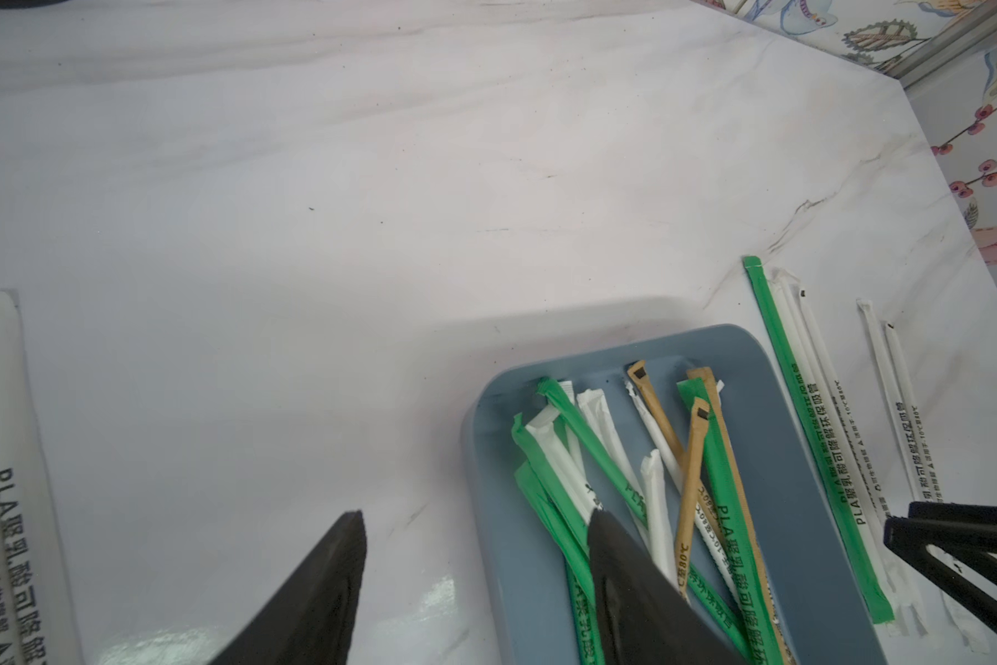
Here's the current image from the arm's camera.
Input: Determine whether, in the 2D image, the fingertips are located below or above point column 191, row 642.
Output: Above.
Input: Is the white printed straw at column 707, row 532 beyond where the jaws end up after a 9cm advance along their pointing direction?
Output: No.
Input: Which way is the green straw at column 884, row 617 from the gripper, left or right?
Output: Right.
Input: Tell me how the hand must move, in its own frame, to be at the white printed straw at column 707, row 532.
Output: Right: 12.2cm, down: 9.4cm, forward: 6.9cm.
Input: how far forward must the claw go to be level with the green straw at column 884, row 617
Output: 7.1cm.
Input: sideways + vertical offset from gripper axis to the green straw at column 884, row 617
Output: Right: 26.0cm, down: 17.6cm.
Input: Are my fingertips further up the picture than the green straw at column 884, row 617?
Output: Yes.
